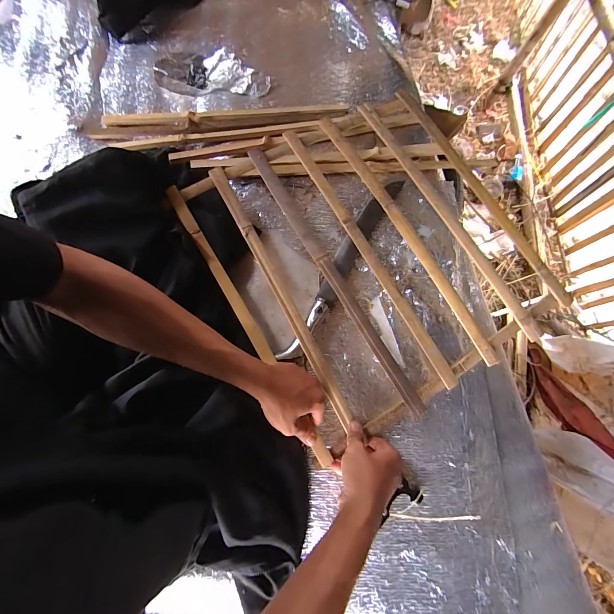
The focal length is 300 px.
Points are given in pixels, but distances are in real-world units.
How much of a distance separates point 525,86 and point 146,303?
2.268 metres

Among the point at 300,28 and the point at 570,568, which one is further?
the point at 300,28

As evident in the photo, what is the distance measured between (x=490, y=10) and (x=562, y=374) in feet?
7.678

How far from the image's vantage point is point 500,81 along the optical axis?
1567 millimetres

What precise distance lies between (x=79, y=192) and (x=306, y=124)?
418mm

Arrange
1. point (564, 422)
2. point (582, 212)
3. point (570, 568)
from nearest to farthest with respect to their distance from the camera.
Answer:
point (570, 568) → point (564, 422) → point (582, 212)

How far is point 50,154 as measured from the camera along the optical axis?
63.7 cm

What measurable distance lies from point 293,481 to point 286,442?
0.182 feet

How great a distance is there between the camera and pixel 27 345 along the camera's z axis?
0.416 meters

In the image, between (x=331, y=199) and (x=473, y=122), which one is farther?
(x=473, y=122)

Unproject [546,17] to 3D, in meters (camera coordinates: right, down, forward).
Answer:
(1.036, -1.251, 1.312)

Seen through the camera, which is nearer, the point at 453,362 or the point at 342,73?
the point at 453,362

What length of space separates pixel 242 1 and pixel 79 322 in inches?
34.70

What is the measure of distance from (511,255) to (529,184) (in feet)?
1.155

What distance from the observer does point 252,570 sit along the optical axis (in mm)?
400

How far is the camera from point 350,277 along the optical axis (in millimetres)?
547

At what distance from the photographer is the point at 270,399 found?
0.397 meters

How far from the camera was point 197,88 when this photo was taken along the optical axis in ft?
2.159

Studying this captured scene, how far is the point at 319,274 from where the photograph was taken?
0.544 m

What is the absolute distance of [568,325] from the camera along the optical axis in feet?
3.841

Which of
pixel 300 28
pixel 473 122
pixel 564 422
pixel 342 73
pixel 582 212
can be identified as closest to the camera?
pixel 342 73

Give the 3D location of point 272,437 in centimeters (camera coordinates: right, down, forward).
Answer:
(-5.1, 19.1, 44.5)

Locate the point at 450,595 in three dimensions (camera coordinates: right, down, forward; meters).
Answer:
(0.207, 0.415, 0.437)
